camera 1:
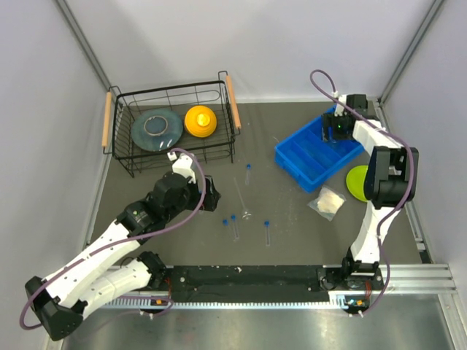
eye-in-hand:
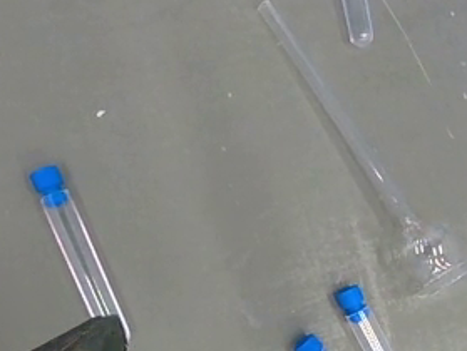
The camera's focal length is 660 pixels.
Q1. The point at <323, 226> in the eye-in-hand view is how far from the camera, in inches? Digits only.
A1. 13.0

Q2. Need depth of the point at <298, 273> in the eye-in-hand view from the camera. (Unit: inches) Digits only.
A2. 12.7

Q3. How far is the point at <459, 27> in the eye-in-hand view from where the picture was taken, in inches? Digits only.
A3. 14.5

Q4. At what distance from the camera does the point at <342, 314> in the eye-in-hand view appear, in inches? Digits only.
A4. 12.7

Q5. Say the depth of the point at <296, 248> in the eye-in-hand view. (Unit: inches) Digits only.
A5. 12.8

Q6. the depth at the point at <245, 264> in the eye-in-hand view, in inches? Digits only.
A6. 12.6

